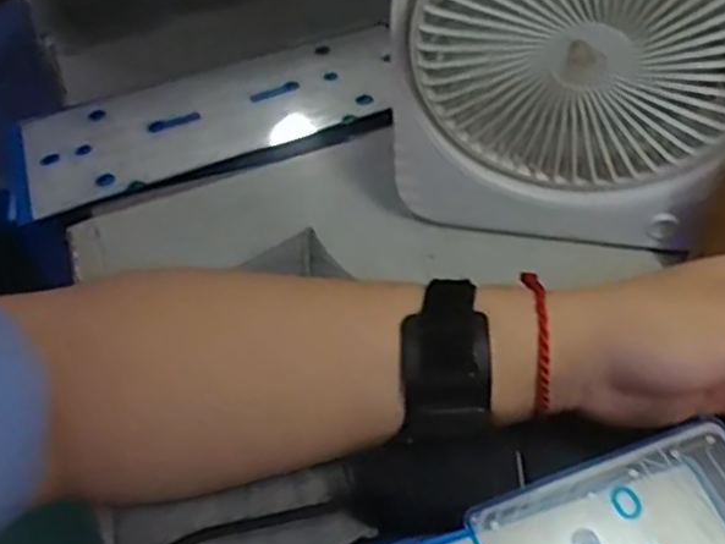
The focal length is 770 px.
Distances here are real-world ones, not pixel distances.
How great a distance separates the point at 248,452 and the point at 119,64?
0.414 m

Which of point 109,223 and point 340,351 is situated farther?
point 109,223

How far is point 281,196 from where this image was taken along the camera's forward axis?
0.491m

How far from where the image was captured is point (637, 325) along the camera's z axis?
1.007 feet

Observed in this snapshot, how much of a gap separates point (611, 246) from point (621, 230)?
1.2 cm

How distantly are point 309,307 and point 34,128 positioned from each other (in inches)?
13.51

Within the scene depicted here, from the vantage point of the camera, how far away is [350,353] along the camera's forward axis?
32.8 cm

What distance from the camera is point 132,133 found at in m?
0.541

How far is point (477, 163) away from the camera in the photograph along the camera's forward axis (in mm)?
423

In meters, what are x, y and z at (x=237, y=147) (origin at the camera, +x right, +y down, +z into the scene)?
(-0.084, -0.084, 0.527)

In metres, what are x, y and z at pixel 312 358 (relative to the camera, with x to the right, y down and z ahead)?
(-0.021, 0.037, 0.330)

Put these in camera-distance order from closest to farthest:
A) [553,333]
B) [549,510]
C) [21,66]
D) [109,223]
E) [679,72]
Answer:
[549,510], [553,333], [679,72], [109,223], [21,66]

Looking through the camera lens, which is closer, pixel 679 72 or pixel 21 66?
pixel 679 72

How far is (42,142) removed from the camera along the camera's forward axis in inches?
21.70

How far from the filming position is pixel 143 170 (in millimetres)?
520

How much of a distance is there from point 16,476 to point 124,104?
348 mm

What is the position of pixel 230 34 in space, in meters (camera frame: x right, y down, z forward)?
(-0.115, -0.207, 0.681)

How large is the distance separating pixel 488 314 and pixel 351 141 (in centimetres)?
23.1

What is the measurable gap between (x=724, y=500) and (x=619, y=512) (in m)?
0.039

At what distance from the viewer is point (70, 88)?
0.635 metres

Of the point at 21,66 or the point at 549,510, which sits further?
the point at 21,66

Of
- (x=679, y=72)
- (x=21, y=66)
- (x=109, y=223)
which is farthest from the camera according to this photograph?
(x=21, y=66)

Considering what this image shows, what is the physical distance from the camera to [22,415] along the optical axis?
0.958 ft
